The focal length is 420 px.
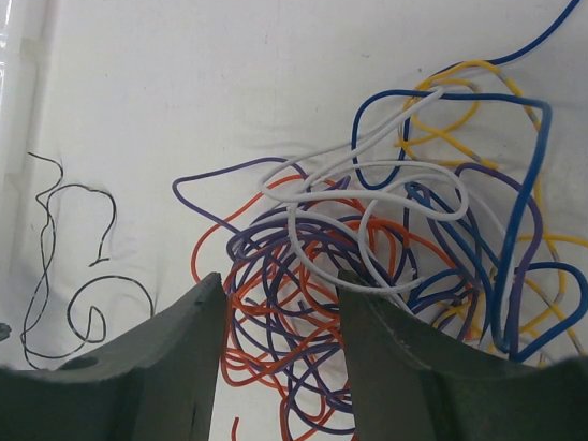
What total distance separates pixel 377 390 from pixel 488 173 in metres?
0.093

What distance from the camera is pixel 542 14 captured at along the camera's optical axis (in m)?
0.141

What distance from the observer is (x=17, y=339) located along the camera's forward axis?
0.415 meters

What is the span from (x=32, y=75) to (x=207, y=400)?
0.354 meters

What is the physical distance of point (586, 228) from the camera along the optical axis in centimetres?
13.5

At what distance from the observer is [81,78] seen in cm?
31.6

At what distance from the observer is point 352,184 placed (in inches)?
6.93

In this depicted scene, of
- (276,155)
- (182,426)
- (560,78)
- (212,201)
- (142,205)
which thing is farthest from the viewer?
(142,205)

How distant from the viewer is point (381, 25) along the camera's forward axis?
0.172 metres

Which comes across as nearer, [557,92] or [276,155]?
[557,92]

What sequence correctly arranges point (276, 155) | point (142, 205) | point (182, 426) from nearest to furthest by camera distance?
point (182, 426) → point (276, 155) → point (142, 205)

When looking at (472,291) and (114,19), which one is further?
(114,19)

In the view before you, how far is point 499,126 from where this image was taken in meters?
0.147

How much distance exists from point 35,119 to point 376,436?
391 millimetres

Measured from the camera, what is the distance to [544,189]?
0.460 feet

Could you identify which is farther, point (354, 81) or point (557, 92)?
point (354, 81)

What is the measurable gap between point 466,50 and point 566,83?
0.034 metres

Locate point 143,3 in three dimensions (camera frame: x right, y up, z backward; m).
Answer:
(-0.094, 0.135, -0.265)

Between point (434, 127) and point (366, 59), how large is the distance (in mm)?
41

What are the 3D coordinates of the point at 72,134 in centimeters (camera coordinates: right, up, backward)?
(-17.4, 6.7, -32.9)

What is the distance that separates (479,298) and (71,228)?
1.020 ft

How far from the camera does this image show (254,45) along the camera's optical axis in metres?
0.211

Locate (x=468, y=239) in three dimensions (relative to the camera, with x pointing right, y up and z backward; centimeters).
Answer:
(6.1, -0.7, -15.1)
